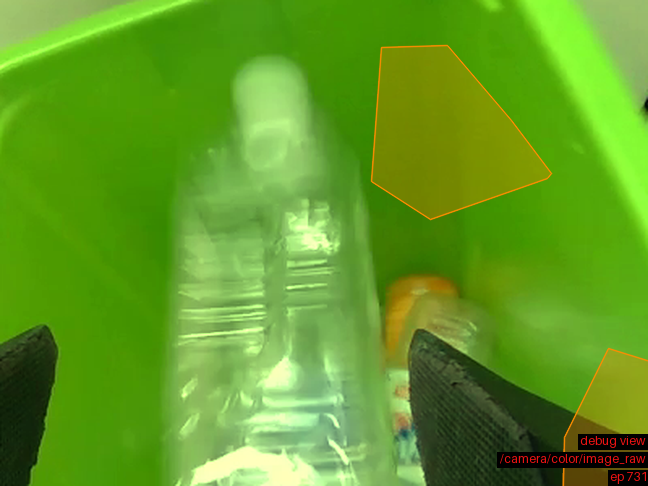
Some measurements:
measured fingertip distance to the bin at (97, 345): 9.6 inches
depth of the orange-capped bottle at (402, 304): 19.8 inches
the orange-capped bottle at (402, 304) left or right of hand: right
